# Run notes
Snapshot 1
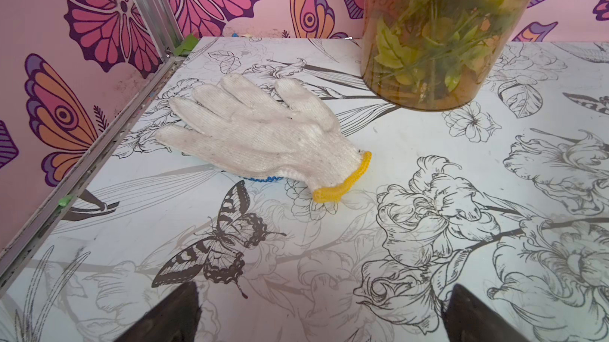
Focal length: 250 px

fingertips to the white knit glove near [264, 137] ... 17.0 cm
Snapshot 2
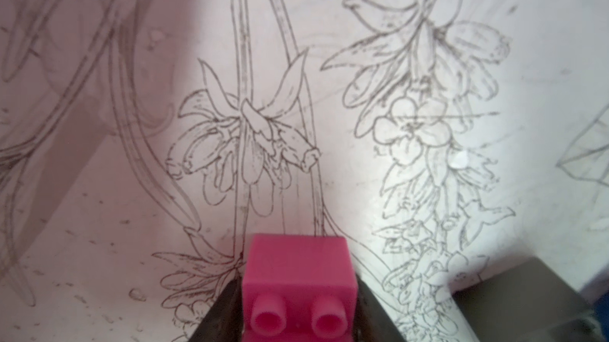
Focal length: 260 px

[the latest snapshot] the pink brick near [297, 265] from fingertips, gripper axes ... 0.1 cm left / 2.3 cm up / 0.8 cm back
